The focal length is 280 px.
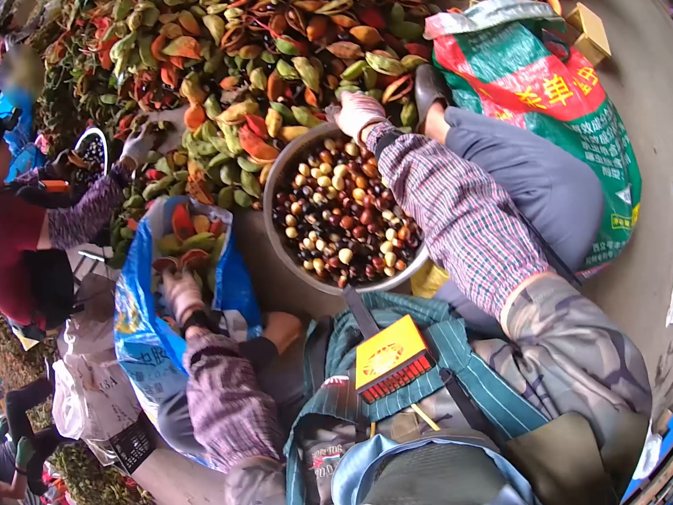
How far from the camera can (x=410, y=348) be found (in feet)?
0.888

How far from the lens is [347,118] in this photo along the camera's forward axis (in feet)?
1.370

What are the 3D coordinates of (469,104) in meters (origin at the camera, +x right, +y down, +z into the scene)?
(0.302, -0.335, 0.505)

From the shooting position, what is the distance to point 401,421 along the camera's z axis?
214mm

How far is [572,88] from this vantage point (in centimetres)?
27.2

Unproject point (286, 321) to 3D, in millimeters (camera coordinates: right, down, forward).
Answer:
(-109, 151, 588)

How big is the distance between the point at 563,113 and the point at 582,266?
0.323 metres

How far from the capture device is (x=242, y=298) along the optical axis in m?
0.543

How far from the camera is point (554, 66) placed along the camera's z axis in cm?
27.4

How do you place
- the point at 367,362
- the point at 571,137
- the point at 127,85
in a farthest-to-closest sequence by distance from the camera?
the point at 127,85, the point at 571,137, the point at 367,362

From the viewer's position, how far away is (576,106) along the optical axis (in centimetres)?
28.4

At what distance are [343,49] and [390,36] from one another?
14.2 cm

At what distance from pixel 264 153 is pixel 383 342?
430 millimetres

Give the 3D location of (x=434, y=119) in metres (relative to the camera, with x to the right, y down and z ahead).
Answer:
(0.199, -0.271, 0.489)

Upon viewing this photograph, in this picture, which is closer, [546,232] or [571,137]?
[546,232]

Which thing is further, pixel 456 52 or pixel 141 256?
pixel 141 256

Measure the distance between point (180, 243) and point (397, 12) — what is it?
76.0 centimetres

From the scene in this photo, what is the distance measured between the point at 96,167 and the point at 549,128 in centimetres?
121.2

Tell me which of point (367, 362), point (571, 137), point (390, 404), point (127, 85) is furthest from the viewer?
point (127, 85)

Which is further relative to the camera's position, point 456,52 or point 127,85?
point 127,85

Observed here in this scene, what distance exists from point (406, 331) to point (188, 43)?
0.701 m

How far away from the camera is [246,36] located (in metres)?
0.443

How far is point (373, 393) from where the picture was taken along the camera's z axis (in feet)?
0.837
